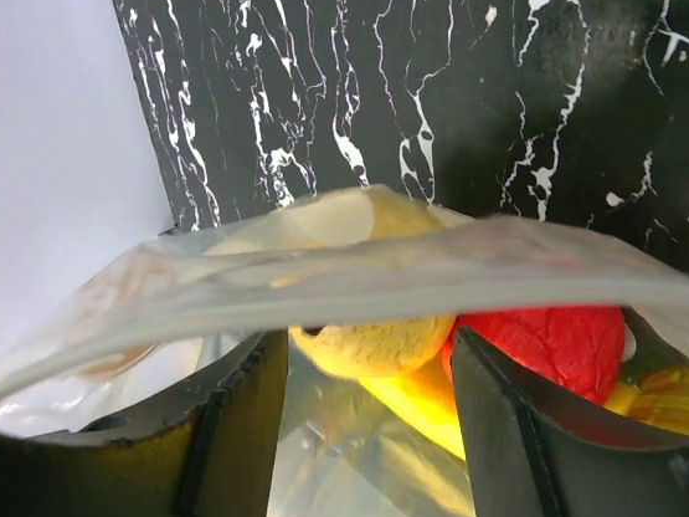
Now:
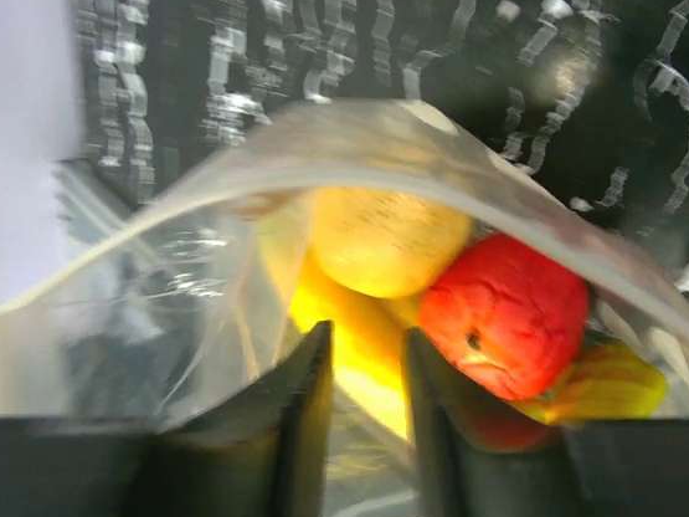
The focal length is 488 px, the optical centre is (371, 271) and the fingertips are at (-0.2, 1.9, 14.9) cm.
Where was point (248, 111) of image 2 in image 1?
[285, 162]
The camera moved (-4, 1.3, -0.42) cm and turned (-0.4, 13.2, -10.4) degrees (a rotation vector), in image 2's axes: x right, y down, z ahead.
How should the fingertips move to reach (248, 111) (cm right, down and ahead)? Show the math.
Match in image 1: (285, 162)
Lens distortion: small
Corrected for the turn = (285, 162) rotated by (0.4, -13.2, 10.4) degrees = (186, 126)
Disparity in x = 186 - 248 = -62 px
Pixels from centre = 186 - 371 = -185 px
Depth = (focal length · move right - pixels from centre · move ahead) / disparity = (488 · (-4) - (-185) · (-0.42)) / (-62) = (-1952 - 77.7) / (-62) = -2029.7 / (-62) = 32.7 cm
Right of the camera = (x - centre x) · depth / focal length = (248 - 371) · 32.7 / 488 = -8.2 cm
Down from the camera = (y - centre y) · depth / focal length = (111 - 271) · 32.7 / 488 = -10.7 cm
Offset = (right, down, depth) - fingertips = (-8.2, -10.7, 32.7) - (-0.2, 1.9, 14.9) = (-8.0, -12.6, 17.8) cm
Is that point where the fingertips would close? no
